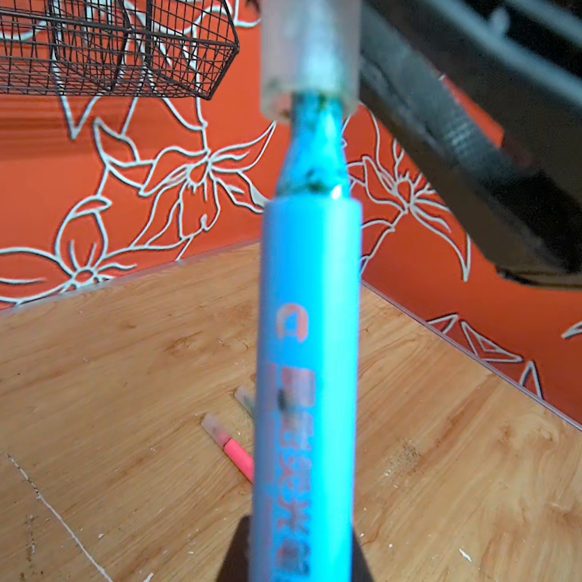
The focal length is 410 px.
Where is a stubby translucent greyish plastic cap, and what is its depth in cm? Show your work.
Pixel: (310, 30)
Endpoints: (261, 39), (359, 36)
Apparent span = √((359 - 261)² + (39 - 36)²) = 98 px
Real span ≈ 1.5 cm
Depth = focal length · real span / apparent span = 410 · 1.5 / 98 = 6.3 cm
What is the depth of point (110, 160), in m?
0.538
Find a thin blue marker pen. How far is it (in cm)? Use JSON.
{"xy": [308, 393], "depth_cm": 5.5}
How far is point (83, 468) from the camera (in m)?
0.374
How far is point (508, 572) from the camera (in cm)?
38.1
